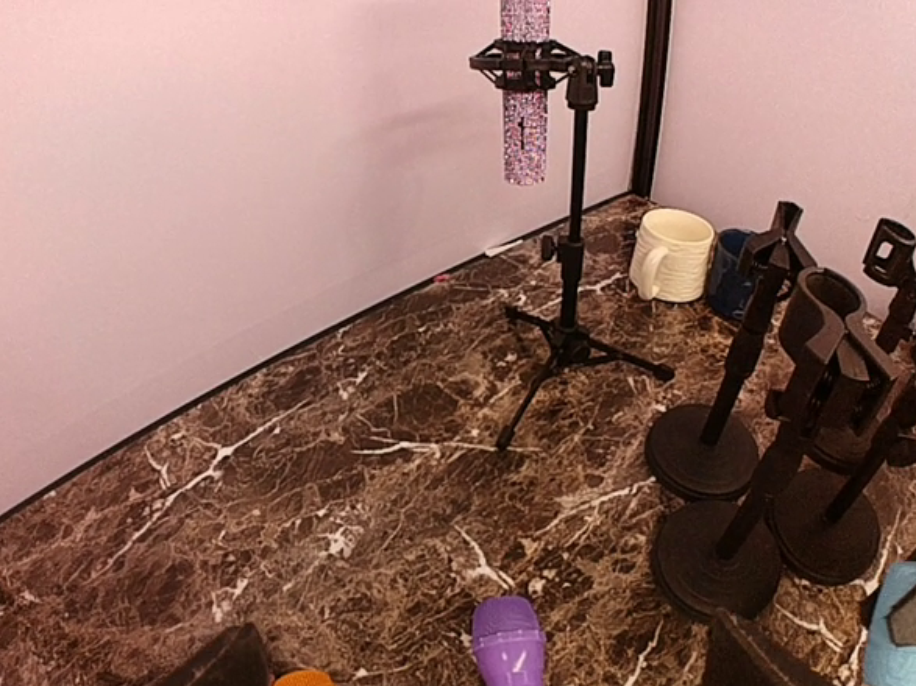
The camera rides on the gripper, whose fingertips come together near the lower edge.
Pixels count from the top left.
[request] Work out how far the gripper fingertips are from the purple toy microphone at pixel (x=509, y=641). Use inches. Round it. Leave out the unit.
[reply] 9
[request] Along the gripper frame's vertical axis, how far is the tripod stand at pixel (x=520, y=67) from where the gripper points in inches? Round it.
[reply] up 6
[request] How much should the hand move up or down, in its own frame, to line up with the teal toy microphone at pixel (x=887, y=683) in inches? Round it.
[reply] down 4
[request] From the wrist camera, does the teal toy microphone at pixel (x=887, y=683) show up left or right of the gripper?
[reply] right
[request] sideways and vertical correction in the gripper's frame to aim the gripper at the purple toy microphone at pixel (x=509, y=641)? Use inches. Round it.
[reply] right 1; down 7
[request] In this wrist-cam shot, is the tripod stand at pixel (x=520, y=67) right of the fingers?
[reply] Yes
